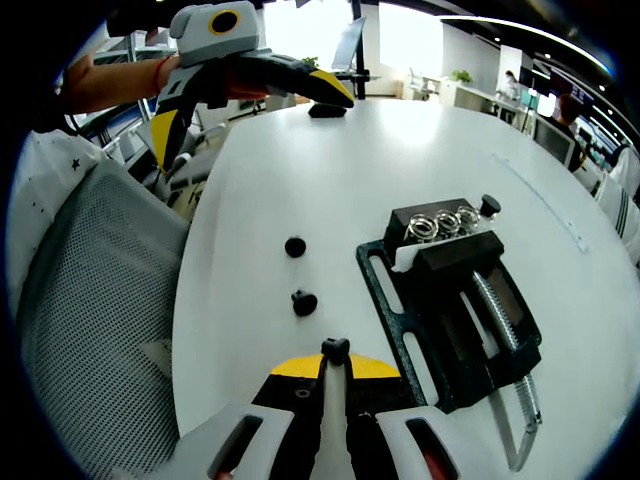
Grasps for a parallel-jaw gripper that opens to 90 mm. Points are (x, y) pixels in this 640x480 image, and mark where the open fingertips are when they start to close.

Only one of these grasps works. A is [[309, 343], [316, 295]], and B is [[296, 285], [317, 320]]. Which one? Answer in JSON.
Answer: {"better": "B", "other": "slips"}

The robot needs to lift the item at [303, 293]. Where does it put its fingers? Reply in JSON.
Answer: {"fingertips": [[297, 278], [310, 333]]}

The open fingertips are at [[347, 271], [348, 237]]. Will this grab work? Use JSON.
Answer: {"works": false, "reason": "misses"}

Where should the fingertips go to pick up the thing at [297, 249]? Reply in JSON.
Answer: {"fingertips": [[295, 265], [298, 235]]}

